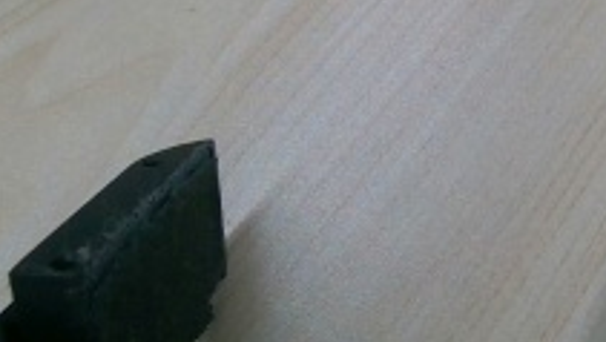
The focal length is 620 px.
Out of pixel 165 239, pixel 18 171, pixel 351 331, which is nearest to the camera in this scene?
pixel 165 239

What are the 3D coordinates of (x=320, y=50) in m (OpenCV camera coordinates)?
(0.004, -0.024, 0.123)

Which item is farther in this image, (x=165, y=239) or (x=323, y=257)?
(x=323, y=257)

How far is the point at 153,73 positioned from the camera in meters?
0.126

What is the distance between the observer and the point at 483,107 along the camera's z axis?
112 mm

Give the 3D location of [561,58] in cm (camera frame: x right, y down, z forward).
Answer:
(5.0, -2.2, 11.4)

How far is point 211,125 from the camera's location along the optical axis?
119 mm

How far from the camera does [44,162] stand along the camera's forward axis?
0.120 meters

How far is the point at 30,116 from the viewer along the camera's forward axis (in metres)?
0.125

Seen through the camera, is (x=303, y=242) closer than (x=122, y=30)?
Yes

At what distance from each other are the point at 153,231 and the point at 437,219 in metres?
0.050

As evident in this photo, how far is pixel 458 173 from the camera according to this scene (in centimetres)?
10.7

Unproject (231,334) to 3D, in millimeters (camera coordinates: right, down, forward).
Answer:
(-11, 25, 102)

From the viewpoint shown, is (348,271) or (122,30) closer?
(348,271)

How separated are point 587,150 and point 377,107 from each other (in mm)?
39

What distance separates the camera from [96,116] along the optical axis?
12.3cm

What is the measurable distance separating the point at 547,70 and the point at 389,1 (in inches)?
1.39

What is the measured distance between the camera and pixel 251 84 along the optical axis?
0.121 metres

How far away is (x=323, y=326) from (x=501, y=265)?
3.0 centimetres

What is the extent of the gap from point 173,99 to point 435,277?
0.059 meters

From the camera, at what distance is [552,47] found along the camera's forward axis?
4.55 inches

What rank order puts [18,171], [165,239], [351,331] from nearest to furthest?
1. [165,239]
2. [351,331]
3. [18,171]
